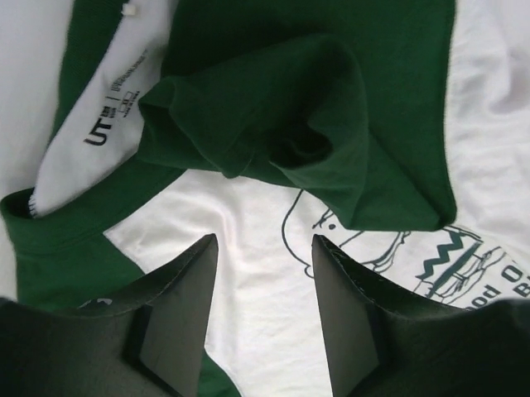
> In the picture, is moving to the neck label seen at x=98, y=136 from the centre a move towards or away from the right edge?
Away from
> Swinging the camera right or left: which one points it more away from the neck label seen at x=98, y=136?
Right
